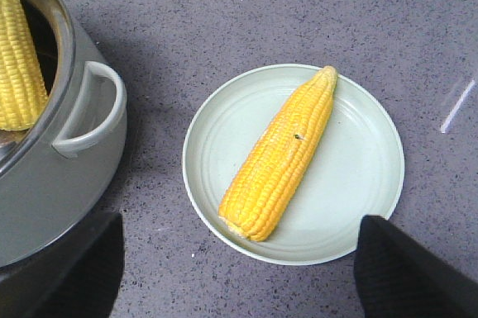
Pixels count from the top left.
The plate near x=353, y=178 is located 26.9 centimeters from the end effector's fingertips.
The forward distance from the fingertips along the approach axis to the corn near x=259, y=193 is 18.8 centimeters.
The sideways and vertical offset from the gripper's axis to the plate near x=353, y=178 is 10.1 centimeters right and 9.3 centimeters down.
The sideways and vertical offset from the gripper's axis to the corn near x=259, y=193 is 1.4 centimeters right and 8.5 centimeters down.
